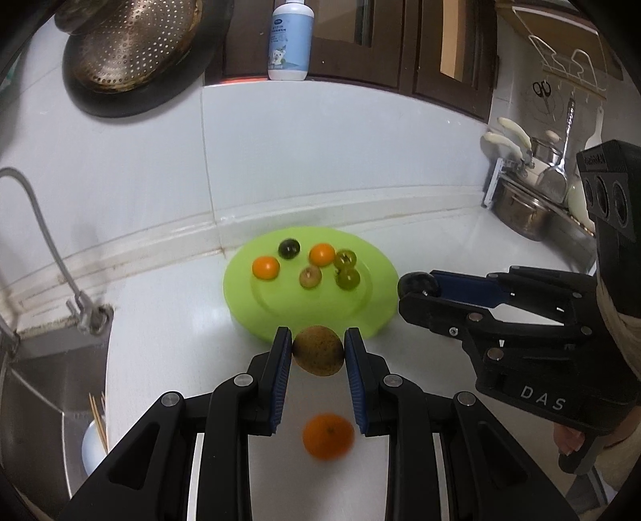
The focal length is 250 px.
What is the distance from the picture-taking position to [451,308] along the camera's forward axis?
11.0 centimetres

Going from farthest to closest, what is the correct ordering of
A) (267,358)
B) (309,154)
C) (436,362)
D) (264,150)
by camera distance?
(309,154) > (264,150) > (436,362) > (267,358)

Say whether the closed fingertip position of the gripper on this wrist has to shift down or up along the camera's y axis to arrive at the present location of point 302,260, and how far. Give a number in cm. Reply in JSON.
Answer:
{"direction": "up", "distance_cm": 5.1}

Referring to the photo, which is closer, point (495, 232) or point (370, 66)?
point (370, 66)

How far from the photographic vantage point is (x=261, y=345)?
0.242m

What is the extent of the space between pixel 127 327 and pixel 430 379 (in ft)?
1.164

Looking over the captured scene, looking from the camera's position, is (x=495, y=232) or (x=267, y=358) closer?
(x=267, y=358)

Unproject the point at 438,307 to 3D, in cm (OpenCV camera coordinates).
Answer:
(6.2, 1.8, 11.6)

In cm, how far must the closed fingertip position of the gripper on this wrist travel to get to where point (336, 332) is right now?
12.0

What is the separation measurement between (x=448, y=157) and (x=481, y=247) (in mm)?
215

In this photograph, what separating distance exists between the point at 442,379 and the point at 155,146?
1.419ft

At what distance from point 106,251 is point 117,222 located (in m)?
0.052

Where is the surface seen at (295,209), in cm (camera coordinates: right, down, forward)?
(-3.5, -9.8, 38.2)

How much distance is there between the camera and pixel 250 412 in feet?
0.224

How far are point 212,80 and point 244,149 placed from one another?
0.432 feet

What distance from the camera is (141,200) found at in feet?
0.878

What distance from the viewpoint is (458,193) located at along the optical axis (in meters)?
0.529

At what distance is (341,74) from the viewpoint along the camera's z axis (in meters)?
0.326

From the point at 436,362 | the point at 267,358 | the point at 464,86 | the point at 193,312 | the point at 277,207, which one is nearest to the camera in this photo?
the point at 267,358

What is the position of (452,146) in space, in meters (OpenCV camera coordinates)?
(0.299, -0.281, 0.439)

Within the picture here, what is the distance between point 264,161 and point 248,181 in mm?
37

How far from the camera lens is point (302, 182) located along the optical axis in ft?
1.205

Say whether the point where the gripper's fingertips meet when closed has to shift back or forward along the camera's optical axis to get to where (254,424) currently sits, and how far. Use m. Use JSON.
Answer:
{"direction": "back", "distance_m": 0.066}

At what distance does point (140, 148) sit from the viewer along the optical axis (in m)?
0.225

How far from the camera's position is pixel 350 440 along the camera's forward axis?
15.2 centimetres

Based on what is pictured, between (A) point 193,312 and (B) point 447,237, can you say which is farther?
(B) point 447,237

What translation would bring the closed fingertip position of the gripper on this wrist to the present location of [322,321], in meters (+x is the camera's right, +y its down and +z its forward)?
(0.005, 0.019, 0.135)
